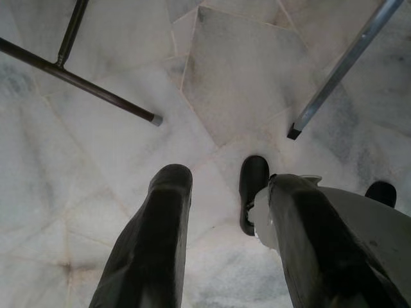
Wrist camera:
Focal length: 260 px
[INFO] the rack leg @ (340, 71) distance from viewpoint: 18 inches.
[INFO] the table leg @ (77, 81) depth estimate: 21 inches.
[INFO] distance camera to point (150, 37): 25 inches.
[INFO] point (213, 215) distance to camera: 26 inches.
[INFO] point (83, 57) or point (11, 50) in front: Point (11, 50).
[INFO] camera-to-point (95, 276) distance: 27 inches.
